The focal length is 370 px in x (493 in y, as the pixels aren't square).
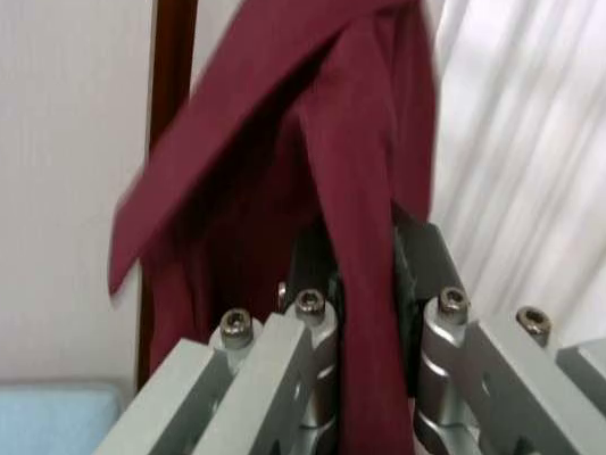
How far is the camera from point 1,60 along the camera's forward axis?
1.366 feet

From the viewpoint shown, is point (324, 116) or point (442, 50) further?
point (442, 50)

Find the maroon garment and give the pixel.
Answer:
[304,118]

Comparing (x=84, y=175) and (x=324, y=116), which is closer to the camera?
(x=324, y=116)

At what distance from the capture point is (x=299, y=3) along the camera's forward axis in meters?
0.122

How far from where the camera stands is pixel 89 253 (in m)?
0.516

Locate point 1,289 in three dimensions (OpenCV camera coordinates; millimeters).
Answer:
(-392, 61, 499)

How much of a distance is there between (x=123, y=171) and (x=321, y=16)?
0.444 metres

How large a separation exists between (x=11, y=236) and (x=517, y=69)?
666 mm

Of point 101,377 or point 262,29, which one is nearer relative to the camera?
point 262,29

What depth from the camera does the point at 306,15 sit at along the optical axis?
0.120 meters

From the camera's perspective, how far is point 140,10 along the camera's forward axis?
437 millimetres

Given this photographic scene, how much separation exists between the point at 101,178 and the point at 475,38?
1.719 ft

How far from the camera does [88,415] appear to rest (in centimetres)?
58.7

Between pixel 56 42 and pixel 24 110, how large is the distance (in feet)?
0.235

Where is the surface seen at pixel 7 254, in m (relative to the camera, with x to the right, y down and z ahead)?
(-0.375, 0.025, 0.486)

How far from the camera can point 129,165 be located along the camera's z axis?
49.2 centimetres

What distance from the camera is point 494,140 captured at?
0.493 metres
